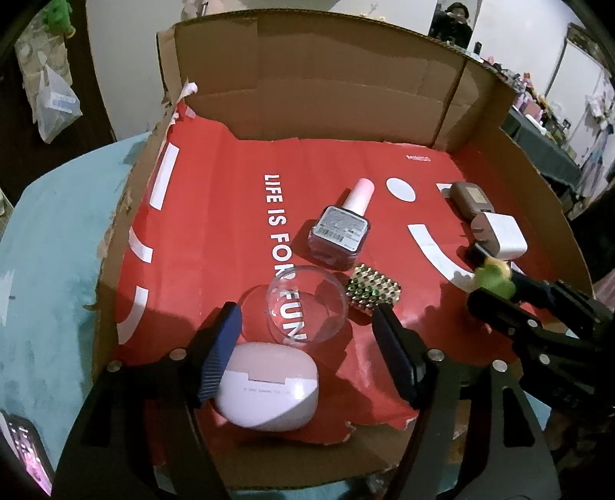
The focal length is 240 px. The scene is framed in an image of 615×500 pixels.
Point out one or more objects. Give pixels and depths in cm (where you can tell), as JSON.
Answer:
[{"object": "clear round dish", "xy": [307, 303]}, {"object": "nail polish bottle", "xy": [341, 227], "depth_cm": 14.9}, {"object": "cardboard box", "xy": [307, 96], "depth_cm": 19.0}, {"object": "phone", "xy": [27, 453]}, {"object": "white earbud case", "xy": [268, 389], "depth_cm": 9.1}]

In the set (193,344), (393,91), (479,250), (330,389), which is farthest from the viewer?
(393,91)

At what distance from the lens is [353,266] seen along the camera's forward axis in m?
0.16

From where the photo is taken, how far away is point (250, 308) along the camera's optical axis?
0.14 m

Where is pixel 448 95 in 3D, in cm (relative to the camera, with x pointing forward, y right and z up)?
(19.1, 16.1, 16.9)

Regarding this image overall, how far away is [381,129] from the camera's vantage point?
231 millimetres

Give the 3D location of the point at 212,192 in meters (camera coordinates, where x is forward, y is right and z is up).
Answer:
(0.162, -0.068, 0.039)

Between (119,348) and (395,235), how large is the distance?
7.43 inches

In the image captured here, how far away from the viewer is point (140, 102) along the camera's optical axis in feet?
2.84

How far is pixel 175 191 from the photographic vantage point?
0.457ft

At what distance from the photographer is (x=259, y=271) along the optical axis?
14.9 centimetres

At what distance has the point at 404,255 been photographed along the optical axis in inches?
6.55

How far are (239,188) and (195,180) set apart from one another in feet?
0.12

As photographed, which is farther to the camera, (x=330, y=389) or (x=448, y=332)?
(x=448, y=332)

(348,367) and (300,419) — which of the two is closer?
(300,419)

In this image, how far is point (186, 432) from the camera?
0.138 feet

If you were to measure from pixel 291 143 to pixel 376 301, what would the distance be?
0.18m

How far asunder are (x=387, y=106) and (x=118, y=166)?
0.30m
